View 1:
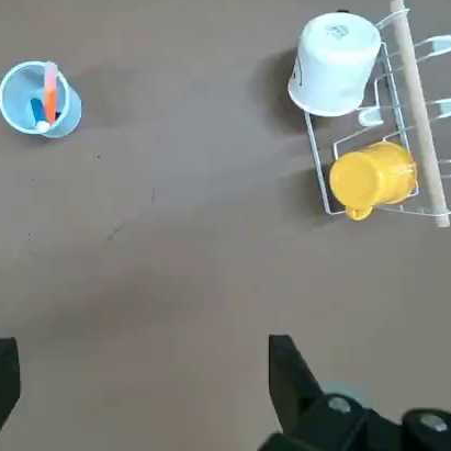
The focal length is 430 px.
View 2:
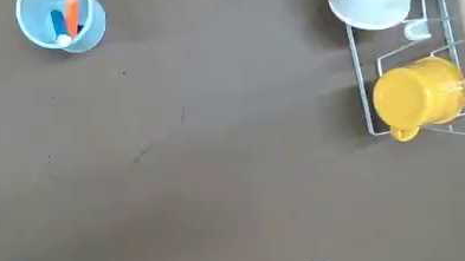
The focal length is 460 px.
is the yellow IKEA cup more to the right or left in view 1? Right.
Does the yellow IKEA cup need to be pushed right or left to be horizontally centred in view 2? Left.
